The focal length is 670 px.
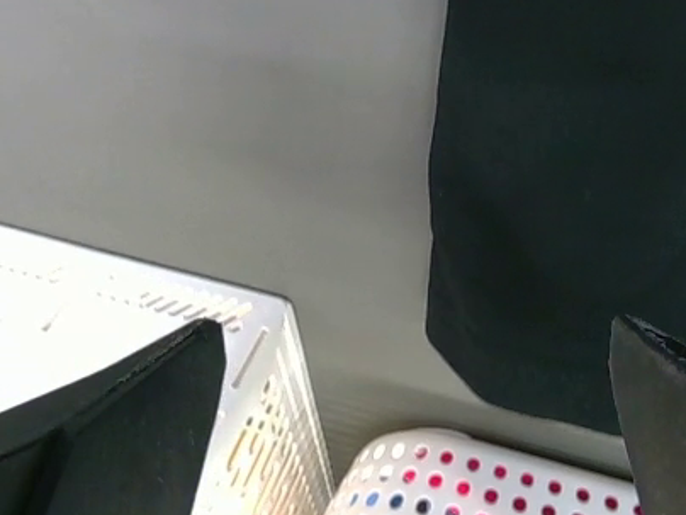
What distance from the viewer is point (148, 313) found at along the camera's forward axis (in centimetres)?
26.3

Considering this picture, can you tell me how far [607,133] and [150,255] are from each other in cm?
19.0

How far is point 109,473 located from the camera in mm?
100

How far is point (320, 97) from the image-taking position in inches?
7.11

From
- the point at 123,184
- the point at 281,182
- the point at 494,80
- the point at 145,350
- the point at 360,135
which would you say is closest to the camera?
the point at 145,350

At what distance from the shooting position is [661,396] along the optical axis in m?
0.11

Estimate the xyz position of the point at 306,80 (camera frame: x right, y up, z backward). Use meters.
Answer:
(-0.009, 0.047, -0.178)

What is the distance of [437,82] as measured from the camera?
163 mm

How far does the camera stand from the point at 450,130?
166mm

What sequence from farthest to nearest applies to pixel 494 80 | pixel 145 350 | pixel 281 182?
pixel 281 182 → pixel 494 80 → pixel 145 350

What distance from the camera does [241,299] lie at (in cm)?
26.2

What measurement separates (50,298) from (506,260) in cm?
18.5

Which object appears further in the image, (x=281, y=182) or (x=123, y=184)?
(x=123, y=184)

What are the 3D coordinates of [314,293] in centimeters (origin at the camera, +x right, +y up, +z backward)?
(-1.0, -1.3, -25.3)

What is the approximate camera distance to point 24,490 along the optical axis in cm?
8.0

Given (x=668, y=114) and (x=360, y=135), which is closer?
(x=668, y=114)

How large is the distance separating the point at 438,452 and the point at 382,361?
0.147 feet

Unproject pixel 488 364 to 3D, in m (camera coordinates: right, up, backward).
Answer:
(0.043, -0.032, -0.193)

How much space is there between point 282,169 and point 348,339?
0.09 metres

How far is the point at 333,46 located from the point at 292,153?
42 mm

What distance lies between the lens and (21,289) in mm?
276

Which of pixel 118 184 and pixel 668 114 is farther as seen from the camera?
pixel 118 184

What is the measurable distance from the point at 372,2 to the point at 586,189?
6.8 cm
